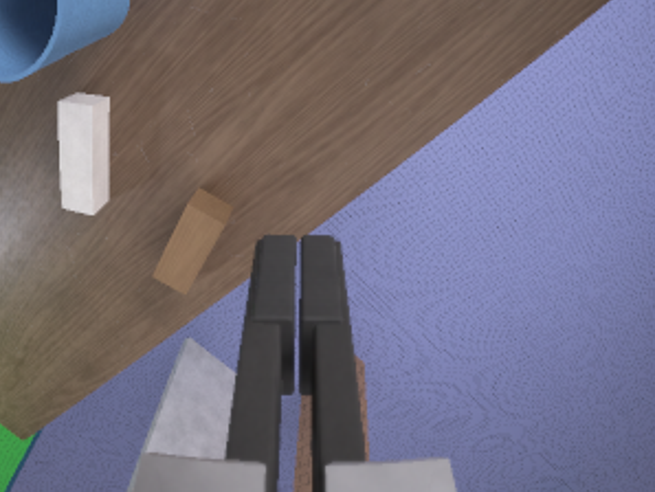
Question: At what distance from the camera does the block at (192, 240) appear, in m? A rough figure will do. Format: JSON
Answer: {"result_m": 0.29}

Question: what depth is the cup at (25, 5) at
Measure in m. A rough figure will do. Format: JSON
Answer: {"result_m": 0.19}

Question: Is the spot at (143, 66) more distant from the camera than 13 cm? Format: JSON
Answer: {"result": true}

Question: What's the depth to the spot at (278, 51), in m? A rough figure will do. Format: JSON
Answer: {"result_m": 0.25}

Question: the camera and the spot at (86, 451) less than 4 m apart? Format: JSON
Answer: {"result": true}

